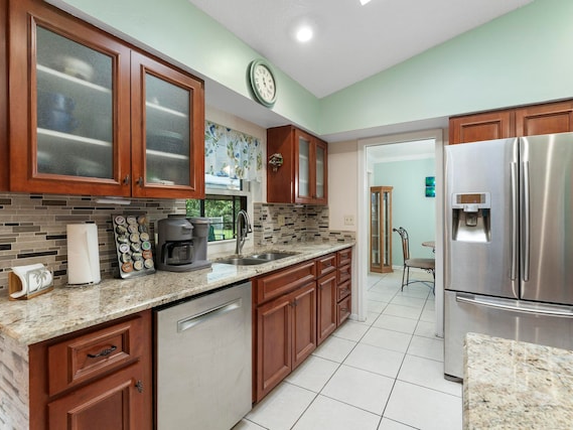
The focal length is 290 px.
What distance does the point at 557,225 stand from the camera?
1768mm

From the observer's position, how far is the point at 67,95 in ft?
4.19

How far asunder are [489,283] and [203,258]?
6.48ft

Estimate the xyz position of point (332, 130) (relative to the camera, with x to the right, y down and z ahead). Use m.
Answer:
(0.50, -0.90, 3.05)

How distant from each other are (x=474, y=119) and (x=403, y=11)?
101cm

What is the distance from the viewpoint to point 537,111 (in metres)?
2.07

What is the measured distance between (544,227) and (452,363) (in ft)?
3.76

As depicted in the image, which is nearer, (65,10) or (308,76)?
(65,10)

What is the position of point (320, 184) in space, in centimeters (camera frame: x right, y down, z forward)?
(40, -35, 336)

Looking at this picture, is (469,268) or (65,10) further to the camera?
(469,268)

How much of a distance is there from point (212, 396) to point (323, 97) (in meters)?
2.82

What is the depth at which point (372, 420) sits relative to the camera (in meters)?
1.73

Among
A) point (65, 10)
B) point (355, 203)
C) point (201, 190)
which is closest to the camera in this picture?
point (65, 10)

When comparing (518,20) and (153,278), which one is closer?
(153,278)

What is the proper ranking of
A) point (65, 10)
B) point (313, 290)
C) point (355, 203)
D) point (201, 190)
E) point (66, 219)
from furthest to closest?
point (355, 203) → point (313, 290) → point (201, 190) → point (66, 219) → point (65, 10)

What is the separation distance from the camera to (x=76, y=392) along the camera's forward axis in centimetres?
100

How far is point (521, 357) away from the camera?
0.72 metres

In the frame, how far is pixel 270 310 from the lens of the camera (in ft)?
6.20

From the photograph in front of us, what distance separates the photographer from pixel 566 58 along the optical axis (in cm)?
195

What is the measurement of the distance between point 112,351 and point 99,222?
2.69ft

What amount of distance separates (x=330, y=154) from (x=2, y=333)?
3.12 meters

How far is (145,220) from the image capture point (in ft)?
5.86

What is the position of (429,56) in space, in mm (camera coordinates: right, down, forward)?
(1247, -1376, 2464)
